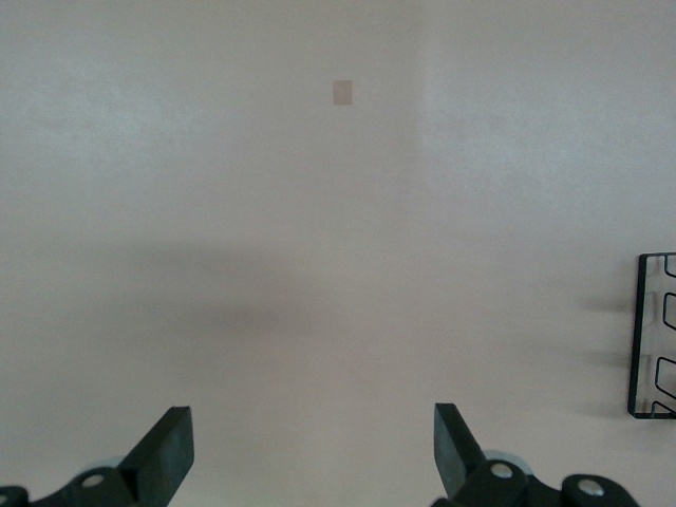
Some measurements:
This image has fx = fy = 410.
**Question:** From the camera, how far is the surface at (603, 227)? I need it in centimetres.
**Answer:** 52.3 cm

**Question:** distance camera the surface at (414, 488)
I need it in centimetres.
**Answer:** 59.7 cm

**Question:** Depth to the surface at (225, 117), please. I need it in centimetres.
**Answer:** 52.8 cm

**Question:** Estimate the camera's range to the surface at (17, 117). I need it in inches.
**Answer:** 21.4 in

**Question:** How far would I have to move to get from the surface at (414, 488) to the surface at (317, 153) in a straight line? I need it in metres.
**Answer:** 0.498 m

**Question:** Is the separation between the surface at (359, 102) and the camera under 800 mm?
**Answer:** yes

